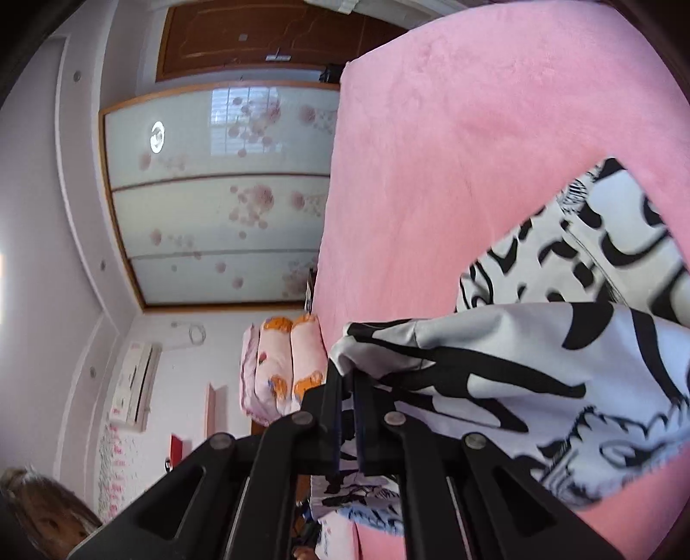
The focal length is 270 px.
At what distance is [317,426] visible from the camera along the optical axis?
3.11 inches

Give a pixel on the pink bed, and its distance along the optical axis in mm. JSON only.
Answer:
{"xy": [453, 150], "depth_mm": 356}

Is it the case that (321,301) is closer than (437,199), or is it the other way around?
(437,199)

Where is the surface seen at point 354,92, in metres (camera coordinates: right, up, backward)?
(0.033, 0.818, -0.846)

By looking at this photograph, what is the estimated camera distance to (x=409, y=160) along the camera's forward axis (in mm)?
503

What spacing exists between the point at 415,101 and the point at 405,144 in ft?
0.36

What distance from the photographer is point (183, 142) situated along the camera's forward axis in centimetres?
158.4

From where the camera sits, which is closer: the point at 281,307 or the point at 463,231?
the point at 463,231

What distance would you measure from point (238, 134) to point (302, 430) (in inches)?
88.97

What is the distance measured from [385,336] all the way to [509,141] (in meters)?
0.31

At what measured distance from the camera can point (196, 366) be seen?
2.11m

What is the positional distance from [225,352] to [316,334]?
1163 millimetres

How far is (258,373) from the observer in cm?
154.5

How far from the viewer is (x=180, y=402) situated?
1799 millimetres

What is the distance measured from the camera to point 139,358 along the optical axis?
1.93 metres

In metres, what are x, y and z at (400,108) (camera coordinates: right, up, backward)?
(0.130, 0.443, -0.511)

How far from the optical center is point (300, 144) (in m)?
1.89

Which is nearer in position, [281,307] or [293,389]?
[293,389]
